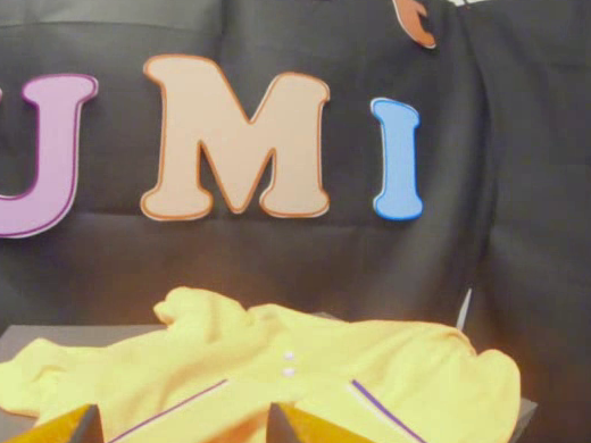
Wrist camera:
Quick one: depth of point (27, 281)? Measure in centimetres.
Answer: 46.6cm
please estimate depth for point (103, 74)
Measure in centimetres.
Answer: 50.3cm
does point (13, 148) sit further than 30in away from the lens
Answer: nope
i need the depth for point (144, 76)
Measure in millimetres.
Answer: 531mm
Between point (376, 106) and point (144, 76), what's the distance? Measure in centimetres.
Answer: 45.4cm
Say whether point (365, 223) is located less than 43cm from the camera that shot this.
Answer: nope
